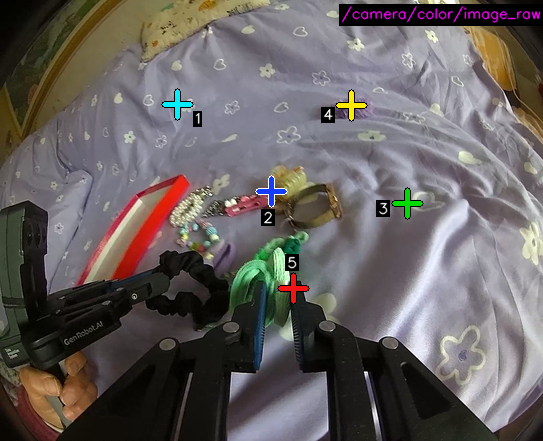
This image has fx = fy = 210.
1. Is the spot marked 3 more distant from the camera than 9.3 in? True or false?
false
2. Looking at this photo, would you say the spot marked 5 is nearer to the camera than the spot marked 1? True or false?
true
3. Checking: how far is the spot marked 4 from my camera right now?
approximately 11.8 in
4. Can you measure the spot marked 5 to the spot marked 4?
approximately 13.3 in
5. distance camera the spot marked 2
approximately 10.1 in
